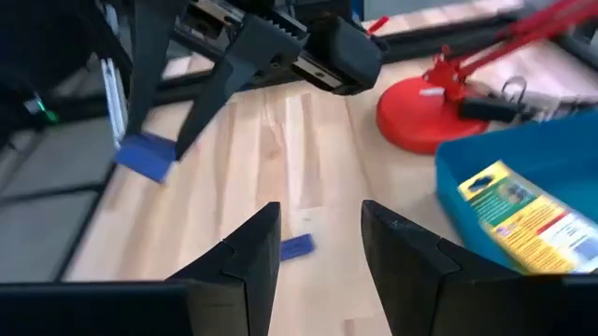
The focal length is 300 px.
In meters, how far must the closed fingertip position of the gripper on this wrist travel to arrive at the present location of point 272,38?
0.089

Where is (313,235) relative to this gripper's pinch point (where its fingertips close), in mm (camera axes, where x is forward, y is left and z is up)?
(232, -8, -58)

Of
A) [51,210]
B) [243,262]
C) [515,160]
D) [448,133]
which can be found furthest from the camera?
[51,210]

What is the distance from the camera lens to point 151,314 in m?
0.035

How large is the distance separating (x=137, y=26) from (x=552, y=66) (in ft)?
1.889

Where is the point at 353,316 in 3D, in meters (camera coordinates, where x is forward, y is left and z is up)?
(0.278, -0.051, -0.136)

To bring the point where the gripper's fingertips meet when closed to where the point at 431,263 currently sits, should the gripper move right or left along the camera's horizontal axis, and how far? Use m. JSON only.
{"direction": "right", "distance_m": 0.018}

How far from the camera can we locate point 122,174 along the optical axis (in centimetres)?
46.7

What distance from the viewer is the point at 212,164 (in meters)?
0.447

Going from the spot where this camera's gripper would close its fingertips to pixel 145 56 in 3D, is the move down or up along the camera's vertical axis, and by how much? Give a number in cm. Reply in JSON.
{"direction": "up", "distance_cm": 6.6}

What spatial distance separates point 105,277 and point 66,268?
60 mm

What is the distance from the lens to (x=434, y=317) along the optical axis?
6.4cm

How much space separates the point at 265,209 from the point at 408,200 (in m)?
0.286

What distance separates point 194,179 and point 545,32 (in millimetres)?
423

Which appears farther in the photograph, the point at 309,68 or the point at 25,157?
the point at 25,157

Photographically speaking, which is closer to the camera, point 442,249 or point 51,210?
point 442,249

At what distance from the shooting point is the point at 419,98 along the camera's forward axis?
42.2cm

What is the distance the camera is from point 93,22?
0.456 meters

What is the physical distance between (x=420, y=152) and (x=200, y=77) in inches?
16.83

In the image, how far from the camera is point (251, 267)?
0.210 ft

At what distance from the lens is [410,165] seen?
38.2 centimetres

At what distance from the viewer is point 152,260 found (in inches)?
13.97

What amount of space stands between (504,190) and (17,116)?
79.7cm

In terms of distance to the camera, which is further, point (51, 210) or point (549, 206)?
point (51, 210)

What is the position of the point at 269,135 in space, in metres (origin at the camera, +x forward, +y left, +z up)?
(0.467, 0.042, 0.048)

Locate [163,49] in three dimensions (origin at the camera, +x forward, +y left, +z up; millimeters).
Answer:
(133, 58, 51)

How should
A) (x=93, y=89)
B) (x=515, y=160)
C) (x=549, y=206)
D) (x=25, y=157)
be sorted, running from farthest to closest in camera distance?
(x=93, y=89), (x=25, y=157), (x=515, y=160), (x=549, y=206)
